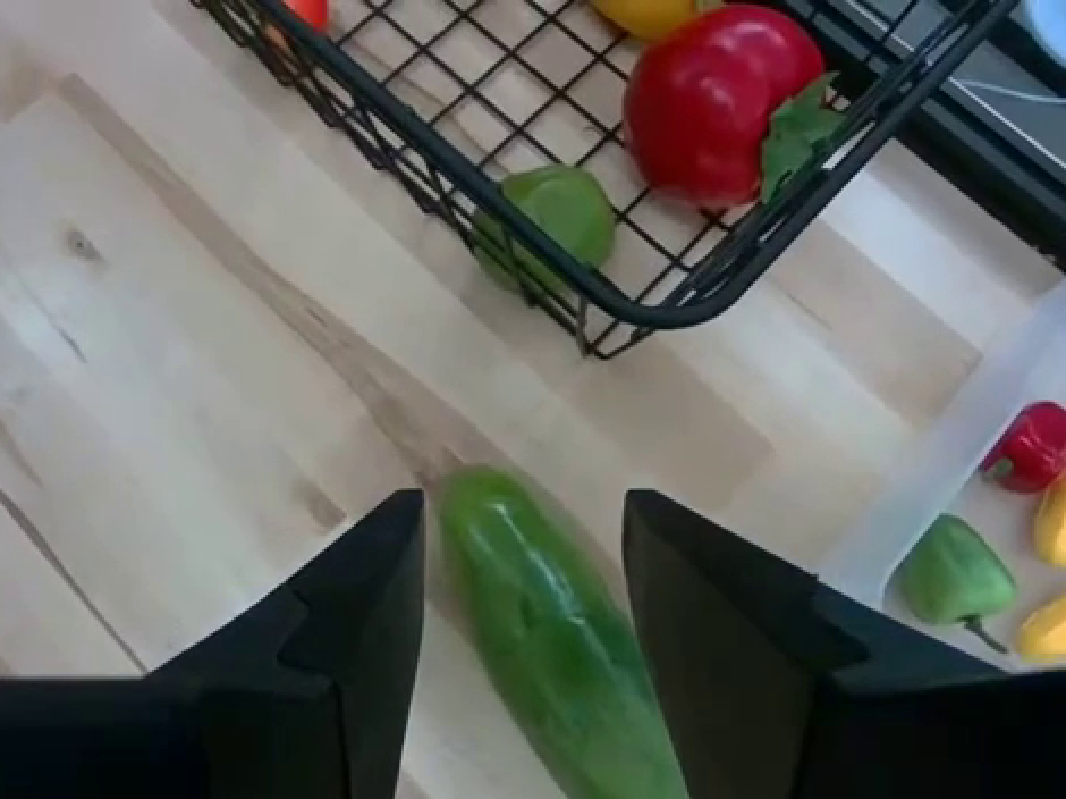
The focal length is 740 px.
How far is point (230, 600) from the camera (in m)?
0.261
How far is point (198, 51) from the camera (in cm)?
31.8
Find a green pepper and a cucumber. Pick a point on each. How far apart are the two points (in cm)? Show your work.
Green pepper: pixel (958, 582), depth ~ 24.0 cm
Cucumber: pixel (554, 638), depth ~ 22.4 cm
Difference across the image ~ 13.5 cm
Depth difference = 24.0 - 22.4 = 1.6 cm
Total distance = sqrt(difference across the image**2 + depth difference**2) = sqrt(13.5**2 + 1.6**2) = 13.6 cm
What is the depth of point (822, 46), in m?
0.308
